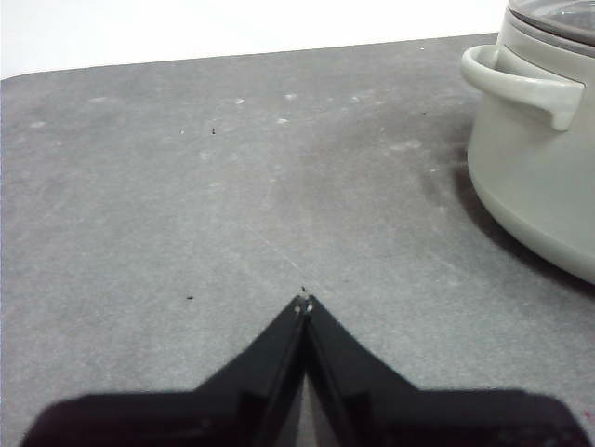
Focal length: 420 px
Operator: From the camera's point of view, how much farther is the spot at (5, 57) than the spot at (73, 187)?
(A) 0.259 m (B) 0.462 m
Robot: (A) 0.259 m
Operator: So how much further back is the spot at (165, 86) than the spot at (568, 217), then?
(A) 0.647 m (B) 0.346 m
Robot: (B) 0.346 m
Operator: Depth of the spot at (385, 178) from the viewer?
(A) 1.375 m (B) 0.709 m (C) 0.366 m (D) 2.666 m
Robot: (C) 0.366 m
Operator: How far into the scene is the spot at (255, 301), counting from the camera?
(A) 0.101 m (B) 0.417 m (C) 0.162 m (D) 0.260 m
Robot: (D) 0.260 m
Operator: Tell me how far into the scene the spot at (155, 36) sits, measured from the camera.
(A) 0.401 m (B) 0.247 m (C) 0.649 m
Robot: (C) 0.649 m
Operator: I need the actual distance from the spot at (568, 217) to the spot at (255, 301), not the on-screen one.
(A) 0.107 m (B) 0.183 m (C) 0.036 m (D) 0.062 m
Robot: (B) 0.183 m
